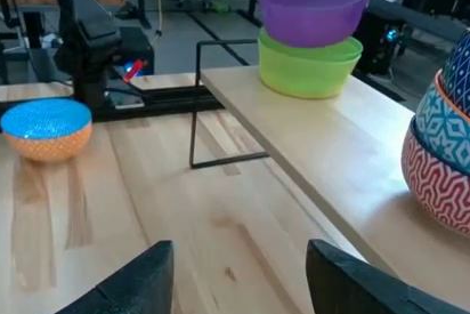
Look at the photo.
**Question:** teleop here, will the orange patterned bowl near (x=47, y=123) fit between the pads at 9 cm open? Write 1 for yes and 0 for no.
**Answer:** 0

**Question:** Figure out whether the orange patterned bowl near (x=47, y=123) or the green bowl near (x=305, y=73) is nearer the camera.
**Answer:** green bowl

